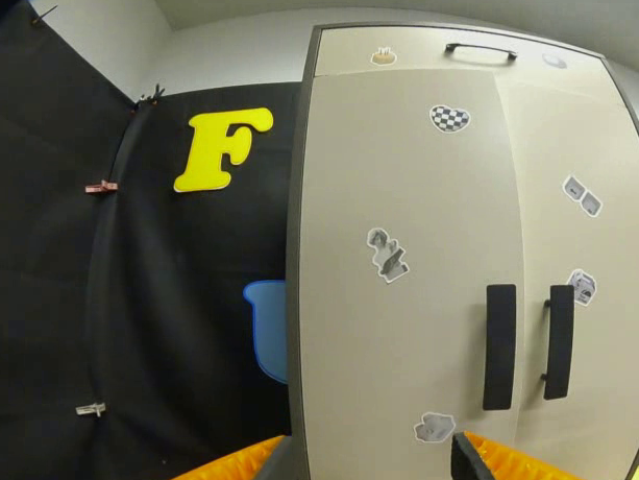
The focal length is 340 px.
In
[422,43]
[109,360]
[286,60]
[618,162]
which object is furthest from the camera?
[286,60]

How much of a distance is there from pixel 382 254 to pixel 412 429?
0.731 ft

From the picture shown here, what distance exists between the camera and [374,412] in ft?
1.018

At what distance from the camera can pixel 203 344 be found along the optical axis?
835mm

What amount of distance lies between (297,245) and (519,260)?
254 millimetres

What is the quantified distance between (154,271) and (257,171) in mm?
445

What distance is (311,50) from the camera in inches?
19.42

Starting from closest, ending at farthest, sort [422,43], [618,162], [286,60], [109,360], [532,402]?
[532,402] < [618,162] < [422,43] < [109,360] < [286,60]

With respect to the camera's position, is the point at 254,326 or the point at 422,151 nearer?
the point at 422,151

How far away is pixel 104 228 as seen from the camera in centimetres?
86.9

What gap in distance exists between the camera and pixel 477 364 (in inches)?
11.62

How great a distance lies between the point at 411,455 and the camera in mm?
287

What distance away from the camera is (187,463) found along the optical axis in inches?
29.12

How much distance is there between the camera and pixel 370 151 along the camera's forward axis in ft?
1.263

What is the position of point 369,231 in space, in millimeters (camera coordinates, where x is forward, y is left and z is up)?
(359, -54, 11)

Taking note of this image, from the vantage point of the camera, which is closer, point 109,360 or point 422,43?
point 422,43

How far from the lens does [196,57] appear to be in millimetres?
1190

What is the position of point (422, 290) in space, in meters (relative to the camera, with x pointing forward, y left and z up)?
(0.327, -0.106, -0.058)

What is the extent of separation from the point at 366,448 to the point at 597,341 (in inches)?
12.31

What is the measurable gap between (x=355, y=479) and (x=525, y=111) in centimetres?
58.7

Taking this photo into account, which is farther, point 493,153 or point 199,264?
point 199,264

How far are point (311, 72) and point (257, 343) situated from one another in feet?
2.389

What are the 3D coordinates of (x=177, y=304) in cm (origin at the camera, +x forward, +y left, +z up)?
(85.6, 40.1, -18.7)
